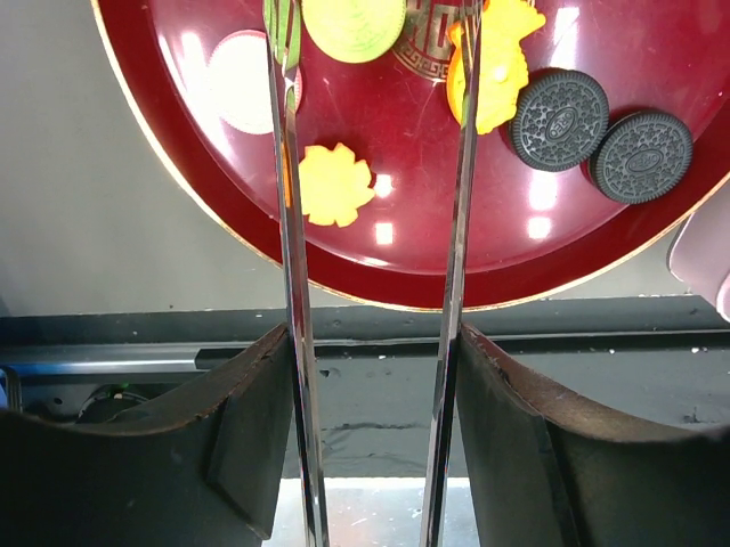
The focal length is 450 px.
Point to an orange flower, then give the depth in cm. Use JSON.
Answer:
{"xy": [332, 181], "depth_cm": 22.2}

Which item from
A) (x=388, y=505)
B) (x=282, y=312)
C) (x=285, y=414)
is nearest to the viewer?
(x=285, y=414)

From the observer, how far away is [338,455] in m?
0.331

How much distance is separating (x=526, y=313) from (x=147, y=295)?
24.3 centimetres

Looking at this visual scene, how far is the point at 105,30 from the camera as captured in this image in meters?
0.184

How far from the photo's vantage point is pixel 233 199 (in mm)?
233

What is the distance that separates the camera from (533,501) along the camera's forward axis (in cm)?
7.1

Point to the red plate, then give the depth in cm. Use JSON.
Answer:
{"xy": [435, 245], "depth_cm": 25.4}

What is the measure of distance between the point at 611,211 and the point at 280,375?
0.669 ft

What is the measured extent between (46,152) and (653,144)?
0.310 m

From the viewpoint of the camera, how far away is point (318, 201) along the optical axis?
227 mm

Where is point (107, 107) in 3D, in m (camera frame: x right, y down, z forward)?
(-0.135, -0.085, 0.226)

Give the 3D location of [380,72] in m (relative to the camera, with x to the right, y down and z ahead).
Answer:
(0.005, -0.096, 0.212)

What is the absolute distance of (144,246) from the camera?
262 mm

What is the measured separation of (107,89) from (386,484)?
0.322m

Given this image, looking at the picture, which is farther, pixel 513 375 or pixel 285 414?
pixel 285 414

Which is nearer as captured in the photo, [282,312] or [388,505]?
[282,312]

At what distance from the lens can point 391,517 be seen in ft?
1.207

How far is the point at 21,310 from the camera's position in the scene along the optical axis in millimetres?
285
